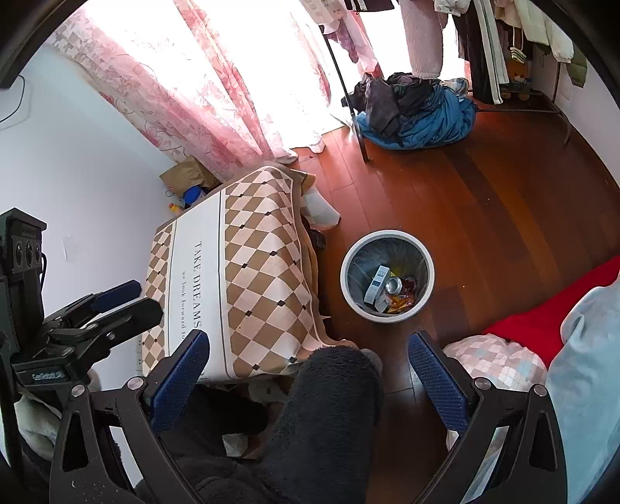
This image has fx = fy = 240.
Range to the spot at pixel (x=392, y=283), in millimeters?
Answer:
It's roughly 705 mm from the lens.
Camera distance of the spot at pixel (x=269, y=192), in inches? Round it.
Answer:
The depth is 25 in.
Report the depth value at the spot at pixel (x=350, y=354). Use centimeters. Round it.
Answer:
It's roughly 37 cm from the lens.
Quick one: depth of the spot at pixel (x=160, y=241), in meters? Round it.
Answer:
Somewhere near 0.81 m.
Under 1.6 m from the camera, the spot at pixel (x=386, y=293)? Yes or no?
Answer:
Yes.
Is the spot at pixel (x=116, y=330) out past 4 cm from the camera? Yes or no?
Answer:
Yes.
